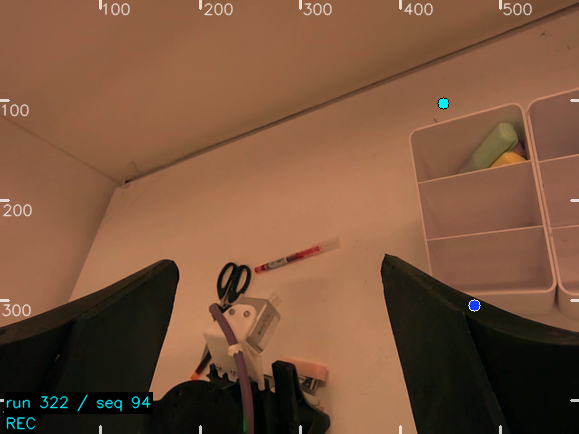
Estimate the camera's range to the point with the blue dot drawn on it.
3.6 inches.
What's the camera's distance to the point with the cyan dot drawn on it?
20.2 inches.
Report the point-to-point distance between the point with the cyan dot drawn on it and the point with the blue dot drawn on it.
19.4 inches.
